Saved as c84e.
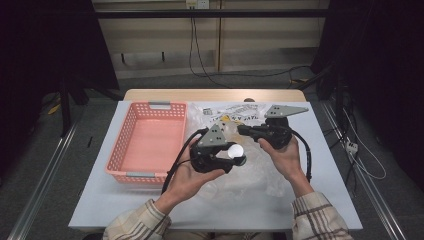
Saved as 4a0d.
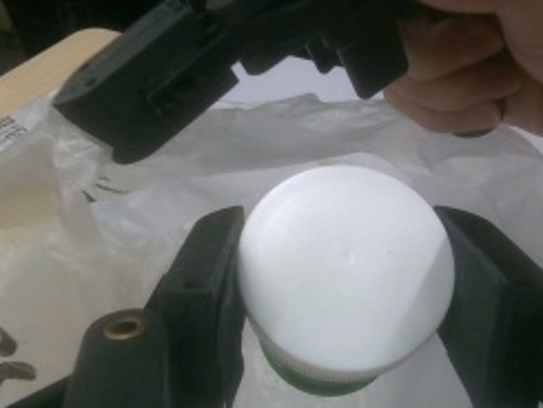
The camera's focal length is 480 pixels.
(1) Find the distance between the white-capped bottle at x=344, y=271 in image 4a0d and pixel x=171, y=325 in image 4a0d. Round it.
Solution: around 3 centimetres
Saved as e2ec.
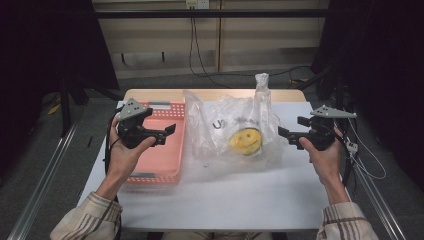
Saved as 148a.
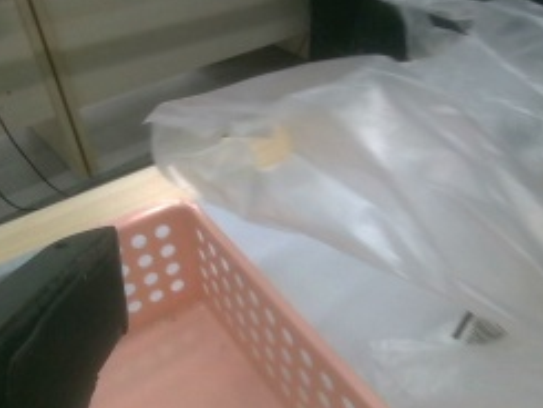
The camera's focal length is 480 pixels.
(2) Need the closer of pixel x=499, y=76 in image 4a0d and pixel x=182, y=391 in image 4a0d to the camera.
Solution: pixel x=182, y=391 in image 4a0d
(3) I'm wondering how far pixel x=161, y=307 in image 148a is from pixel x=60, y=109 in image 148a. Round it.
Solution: around 129 centimetres
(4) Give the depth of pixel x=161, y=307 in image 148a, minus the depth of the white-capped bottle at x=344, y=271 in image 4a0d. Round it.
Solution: 25 centimetres
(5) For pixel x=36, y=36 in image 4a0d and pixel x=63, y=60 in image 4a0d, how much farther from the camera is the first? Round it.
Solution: around 102 centimetres
